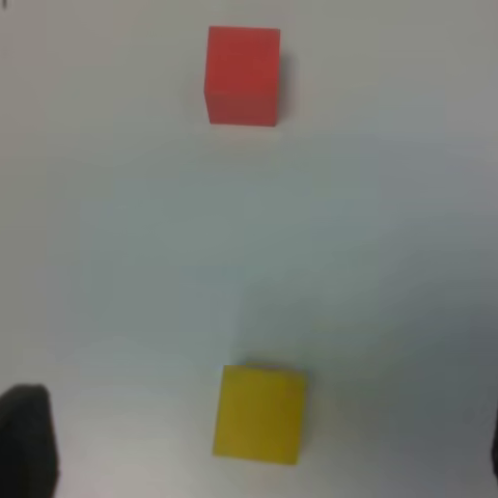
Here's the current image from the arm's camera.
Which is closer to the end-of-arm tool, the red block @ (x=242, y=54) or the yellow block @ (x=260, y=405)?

yellow block

